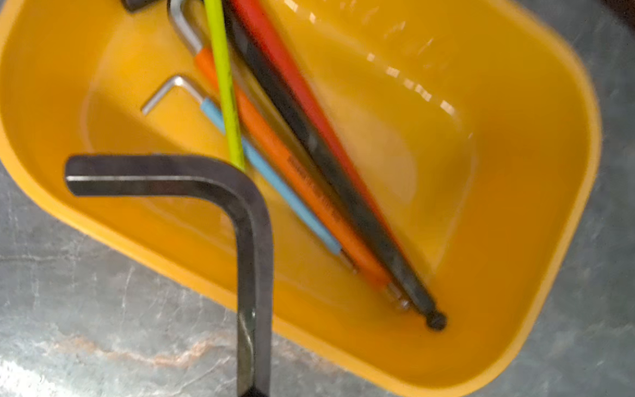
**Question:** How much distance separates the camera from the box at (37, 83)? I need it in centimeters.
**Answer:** It's 13.2 centimeters away.

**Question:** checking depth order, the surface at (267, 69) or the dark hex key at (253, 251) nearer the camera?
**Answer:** The dark hex key at (253, 251) is closer to the camera.

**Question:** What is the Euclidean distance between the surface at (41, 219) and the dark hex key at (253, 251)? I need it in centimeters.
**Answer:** The distance is about 15.5 centimeters.

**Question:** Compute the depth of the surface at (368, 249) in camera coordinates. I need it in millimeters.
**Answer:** It's 216 millimeters away.

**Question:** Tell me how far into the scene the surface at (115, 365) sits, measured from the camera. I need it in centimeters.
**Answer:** 17.5 centimeters, roughly.

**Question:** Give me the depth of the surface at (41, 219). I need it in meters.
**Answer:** 0.166 meters.

